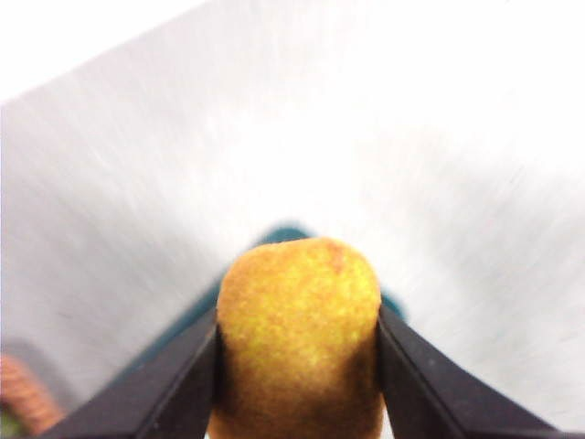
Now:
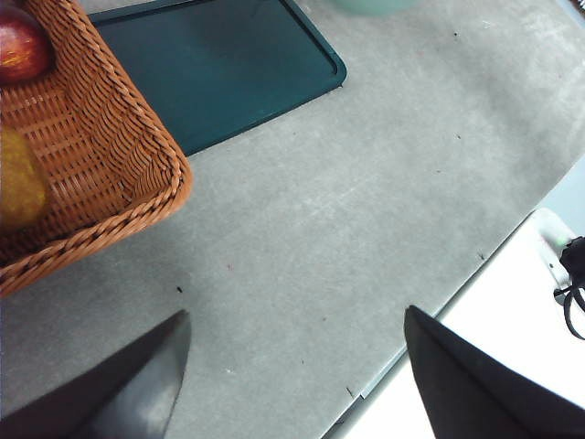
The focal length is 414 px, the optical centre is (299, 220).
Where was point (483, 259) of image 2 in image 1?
out of view
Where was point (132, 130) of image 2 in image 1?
out of view
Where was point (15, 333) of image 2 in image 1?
out of view
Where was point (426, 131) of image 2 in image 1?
[525, 350]
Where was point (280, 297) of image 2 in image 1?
out of view
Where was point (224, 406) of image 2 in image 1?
out of view
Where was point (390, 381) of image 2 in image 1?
out of view
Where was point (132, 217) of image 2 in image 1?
out of view
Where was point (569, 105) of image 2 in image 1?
out of view
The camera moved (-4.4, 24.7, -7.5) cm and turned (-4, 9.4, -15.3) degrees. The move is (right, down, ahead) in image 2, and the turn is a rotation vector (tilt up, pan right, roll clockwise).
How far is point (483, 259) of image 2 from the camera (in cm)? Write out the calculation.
Same point in image 1: out of view, so can't triangulate
Estimated depth ~ 45.5 cm
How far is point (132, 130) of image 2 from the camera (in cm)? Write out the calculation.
Same point in image 1: out of view, so can't triangulate
Estimated depth ~ 30.4 cm
